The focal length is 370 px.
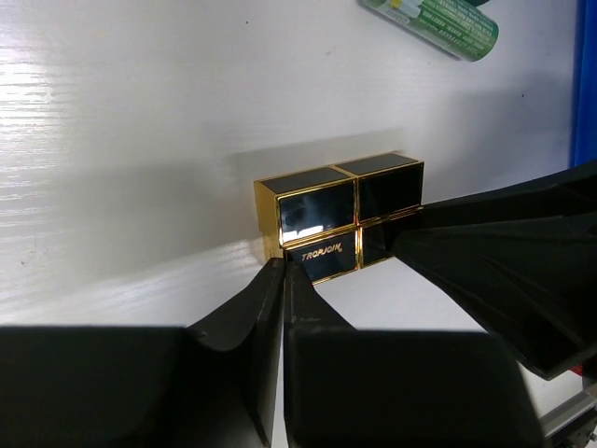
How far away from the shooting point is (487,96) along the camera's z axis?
0.199 meters

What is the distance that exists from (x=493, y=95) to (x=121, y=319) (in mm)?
217

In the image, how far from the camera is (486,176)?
222 mm

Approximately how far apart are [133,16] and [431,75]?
132 millimetres

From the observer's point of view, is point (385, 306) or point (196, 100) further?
point (385, 306)

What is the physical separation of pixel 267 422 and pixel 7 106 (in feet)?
0.378

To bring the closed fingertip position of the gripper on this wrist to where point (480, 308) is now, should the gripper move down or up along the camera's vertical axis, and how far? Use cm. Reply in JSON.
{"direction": "down", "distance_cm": 1.8}

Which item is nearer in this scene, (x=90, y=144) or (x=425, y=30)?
(x=90, y=144)

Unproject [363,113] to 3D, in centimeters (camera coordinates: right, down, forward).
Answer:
(2.9, -5.2, 16.6)

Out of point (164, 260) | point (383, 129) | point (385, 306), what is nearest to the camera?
point (164, 260)

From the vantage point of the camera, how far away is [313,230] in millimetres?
150

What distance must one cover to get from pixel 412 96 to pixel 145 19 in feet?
0.392

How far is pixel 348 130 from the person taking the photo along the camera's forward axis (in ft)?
0.542

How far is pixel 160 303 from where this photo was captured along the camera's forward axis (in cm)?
15.3

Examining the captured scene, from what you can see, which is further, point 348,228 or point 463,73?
point 463,73

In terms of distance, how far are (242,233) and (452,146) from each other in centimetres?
12.6

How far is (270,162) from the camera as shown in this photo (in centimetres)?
15.3

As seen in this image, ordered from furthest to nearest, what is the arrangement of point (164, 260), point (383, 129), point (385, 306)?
point (385, 306) → point (383, 129) → point (164, 260)

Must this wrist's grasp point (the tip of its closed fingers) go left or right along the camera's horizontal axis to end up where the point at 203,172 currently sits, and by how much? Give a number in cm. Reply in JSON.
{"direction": "left", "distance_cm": 3.1}

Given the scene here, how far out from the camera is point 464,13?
0.495 feet

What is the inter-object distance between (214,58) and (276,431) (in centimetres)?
11.8

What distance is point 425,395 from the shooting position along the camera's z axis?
0.030m

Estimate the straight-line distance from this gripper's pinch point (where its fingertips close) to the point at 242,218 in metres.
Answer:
0.028

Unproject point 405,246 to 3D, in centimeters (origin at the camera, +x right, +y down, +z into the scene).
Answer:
(4.9, 0.9, 16.7)

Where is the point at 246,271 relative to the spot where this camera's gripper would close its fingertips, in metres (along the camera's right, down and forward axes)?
(-0.017, 0.003, 0.017)

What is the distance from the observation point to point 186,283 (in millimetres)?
155

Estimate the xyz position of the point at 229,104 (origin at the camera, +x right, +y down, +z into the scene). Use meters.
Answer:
(-0.026, -0.046, 0.137)
